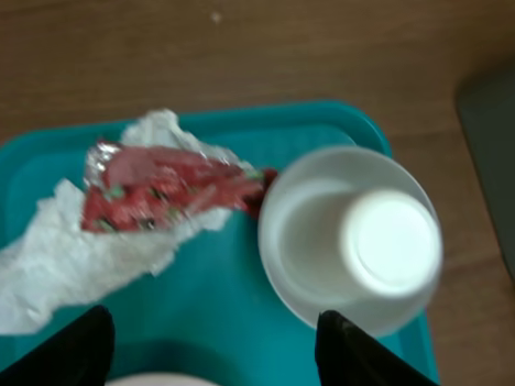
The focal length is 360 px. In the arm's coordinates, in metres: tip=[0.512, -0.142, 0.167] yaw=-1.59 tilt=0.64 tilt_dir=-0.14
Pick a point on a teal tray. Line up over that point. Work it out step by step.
Teal tray: at (207, 326)
Going straight down, the gripper lands at: (194, 286)
Gap right in the image: about 0.010 m
Gap up in the image: about -0.028 m
Image right, in the arm's axes = (cos(yaw), sin(yaw)) = (cos(-1.59), sin(-1.59)) = (-0.019, -1.000)
Image up, in the arm's axes = (-sin(yaw), cos(yaw)) = (1.000, -0.019)
Move = gap right * image right + gap up * image up = 0.010 * (-0.019, -1.000) + (-0.028) * (1.000, -0.019) = (-0.028, -0.009) m
New position = tip + move = (0.512, -0.142) + (-0.028, -0.009) = (0.484, -0.151) m
Length of the move = sqrt((-0.028)^2 + (-0.009)^2) = 0.029 m
Lined up before the move (within 0.02 m)? 0.029 >= 0.02, so no
